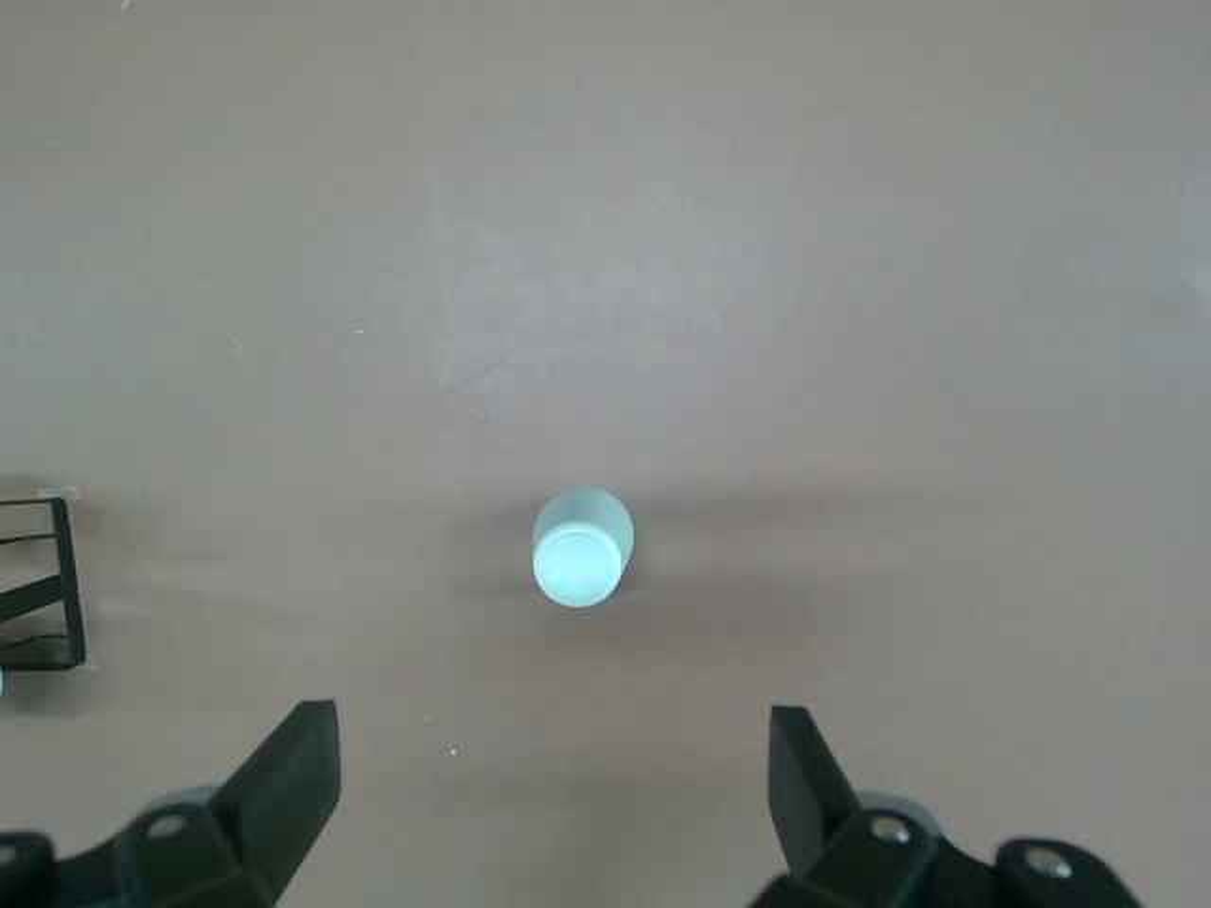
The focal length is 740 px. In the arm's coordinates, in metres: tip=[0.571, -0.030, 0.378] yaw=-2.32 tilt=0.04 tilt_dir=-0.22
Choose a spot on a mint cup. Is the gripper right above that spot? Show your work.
Mint cup: pixel (581, 528)
Spot straight below the gripper: (601, 505)
Gap right in the picture ≈ -0.011 m
Gap up in the picture ≈ -0.007 m
Picture right, in the arm's axes = (cos(yaw), sin(yaw)) = (cos(-2.32), sin(-2.32)) = (-0.681, -0.732)
Picture up, in the arm's axes = (-sin(yaw), cos(yaw)) = (0.732, -0.681)
Move = gap right · picture right + gap up · picture up = -0.011 · (-0.681, -0.732) + (-0.007) · (0.732, -0.681) = (0.002, 0.013) m
New position = tip + move = (0.571, -0.030) + (0.002, 0.013) = (0.573, -0.017) m
Length of the move = √(0.002² + 0.013²) = 0.013 m
Lined up (within 0.02 m)? 0.013 < 0.02, so yes
